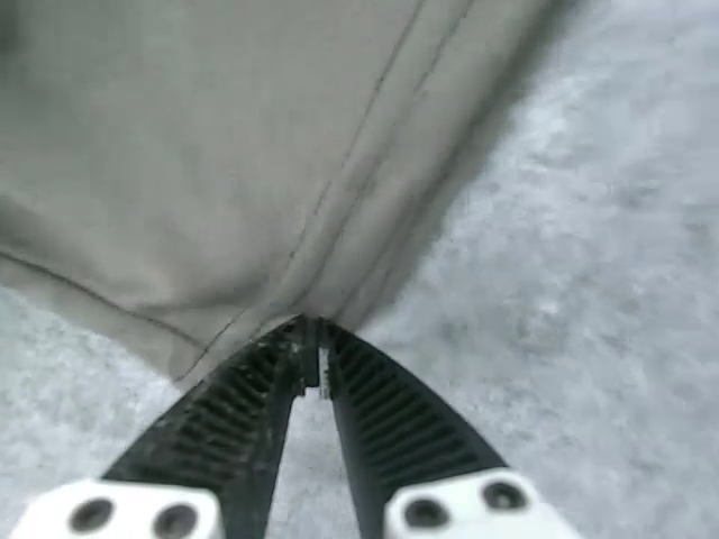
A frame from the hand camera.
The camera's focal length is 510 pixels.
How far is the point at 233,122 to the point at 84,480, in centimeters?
13.0 cm

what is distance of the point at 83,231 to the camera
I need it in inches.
5.1 in

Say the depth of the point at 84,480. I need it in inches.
6.6 in

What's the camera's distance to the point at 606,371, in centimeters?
14.8 cm

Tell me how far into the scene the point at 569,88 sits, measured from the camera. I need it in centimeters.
11.7 cm

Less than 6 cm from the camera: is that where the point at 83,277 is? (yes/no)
no

